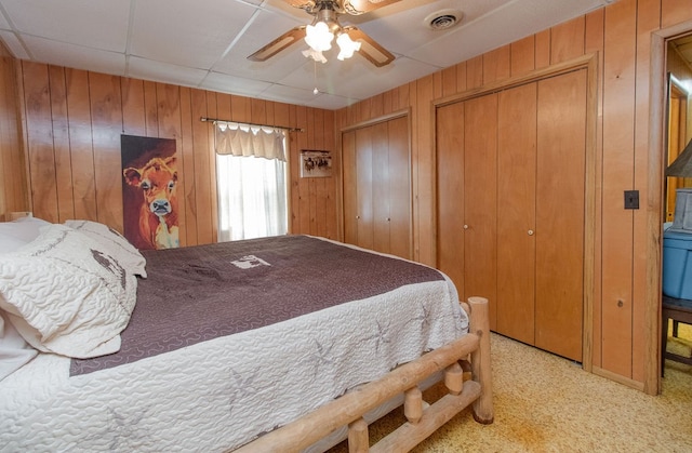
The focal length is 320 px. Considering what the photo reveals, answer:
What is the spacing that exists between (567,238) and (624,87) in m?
1.00

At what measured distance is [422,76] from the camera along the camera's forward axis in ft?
10.4

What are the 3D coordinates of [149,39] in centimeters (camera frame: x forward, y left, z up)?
(230, 141, 134)

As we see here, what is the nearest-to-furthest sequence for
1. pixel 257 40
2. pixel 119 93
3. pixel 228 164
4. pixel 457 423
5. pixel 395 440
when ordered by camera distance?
pixel 395 440
pixel 457 423
pixel 257 40
pixel 119 93
pixel 228 164

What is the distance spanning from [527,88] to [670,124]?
5.48 ft

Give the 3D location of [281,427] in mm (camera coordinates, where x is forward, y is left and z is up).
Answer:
(1116, 225, -703)

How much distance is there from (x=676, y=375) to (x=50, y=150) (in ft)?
16.4

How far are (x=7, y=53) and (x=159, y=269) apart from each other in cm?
214

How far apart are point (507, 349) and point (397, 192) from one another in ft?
6.25

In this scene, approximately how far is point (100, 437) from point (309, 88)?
3337 millimetres

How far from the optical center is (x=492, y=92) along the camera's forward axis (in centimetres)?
266

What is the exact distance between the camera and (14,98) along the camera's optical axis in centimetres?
253

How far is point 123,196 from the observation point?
10.1ft

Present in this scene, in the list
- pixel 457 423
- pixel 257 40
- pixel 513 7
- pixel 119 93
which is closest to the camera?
pixel 457 423

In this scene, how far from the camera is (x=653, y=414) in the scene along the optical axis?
67.7 inches

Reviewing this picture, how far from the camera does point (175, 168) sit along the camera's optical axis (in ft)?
10.9

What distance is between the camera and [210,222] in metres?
3.54

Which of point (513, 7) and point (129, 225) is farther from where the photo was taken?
point (129, 225)

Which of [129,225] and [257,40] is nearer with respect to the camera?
[257,40]

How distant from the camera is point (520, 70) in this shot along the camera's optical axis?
244 centimetres

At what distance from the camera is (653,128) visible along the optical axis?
1.83m

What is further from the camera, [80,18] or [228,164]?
[228,164]

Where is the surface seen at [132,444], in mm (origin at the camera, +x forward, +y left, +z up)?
(886, 592, -606)
